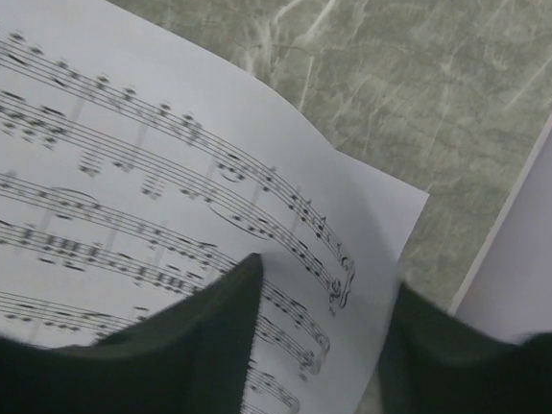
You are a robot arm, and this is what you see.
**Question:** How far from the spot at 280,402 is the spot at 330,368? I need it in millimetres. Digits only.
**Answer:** 28

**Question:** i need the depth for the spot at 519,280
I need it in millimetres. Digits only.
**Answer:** 220

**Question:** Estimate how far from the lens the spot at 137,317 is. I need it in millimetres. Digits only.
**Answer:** 169

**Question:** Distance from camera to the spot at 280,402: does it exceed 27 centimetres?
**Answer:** no

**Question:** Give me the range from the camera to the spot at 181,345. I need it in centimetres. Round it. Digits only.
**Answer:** 8

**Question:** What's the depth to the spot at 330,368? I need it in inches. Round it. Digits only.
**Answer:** 8

